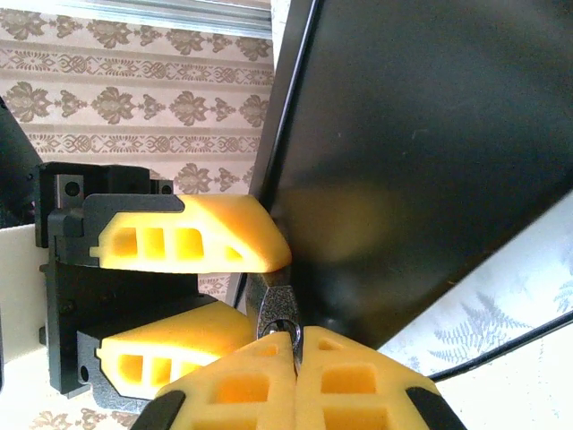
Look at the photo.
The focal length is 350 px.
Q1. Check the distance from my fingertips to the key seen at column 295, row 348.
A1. 13mm

